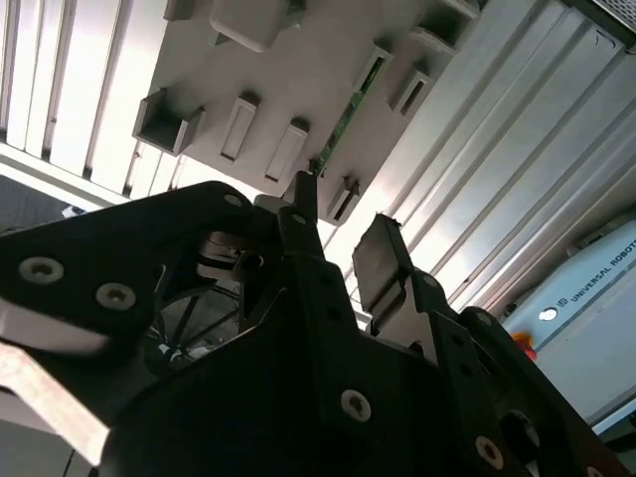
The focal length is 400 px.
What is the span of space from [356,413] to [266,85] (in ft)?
0.989

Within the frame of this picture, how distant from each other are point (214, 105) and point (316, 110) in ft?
0.285

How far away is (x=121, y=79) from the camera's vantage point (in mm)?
331

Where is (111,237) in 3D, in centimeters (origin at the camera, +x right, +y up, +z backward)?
(-4.3, 0.0, -8.2)

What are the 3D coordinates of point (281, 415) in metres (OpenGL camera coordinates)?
(-0.006, -0.031, -0.067)

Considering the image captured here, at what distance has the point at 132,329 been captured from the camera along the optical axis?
6.6 centimetres

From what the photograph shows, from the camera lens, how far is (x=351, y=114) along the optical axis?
1.028 feet

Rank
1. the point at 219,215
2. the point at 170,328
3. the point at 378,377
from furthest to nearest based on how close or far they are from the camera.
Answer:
1. the point at 170,328
2. the point at 219,215
3. the point at 378,377

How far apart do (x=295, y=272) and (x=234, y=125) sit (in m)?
0.267

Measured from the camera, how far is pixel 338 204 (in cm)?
35.0

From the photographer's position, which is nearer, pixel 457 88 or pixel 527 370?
pixel 527 370

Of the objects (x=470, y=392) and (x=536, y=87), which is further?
(x=536, y=87)

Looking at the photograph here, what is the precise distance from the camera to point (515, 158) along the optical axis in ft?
1.147

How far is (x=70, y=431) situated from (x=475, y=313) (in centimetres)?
10.7

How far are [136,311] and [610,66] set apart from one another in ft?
1.260

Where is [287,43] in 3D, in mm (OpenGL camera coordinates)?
(-22, 149, -304)

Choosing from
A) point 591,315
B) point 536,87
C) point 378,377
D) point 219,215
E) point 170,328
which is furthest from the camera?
point 170,328

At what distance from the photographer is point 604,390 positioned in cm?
46.0

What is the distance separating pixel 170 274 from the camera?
0.093 metres

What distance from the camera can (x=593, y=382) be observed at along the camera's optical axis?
45.2 cm

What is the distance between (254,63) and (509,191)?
0.255 m

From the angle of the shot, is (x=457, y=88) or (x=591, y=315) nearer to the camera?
(x=457, y=88)

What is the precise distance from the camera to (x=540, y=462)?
8.7 cm
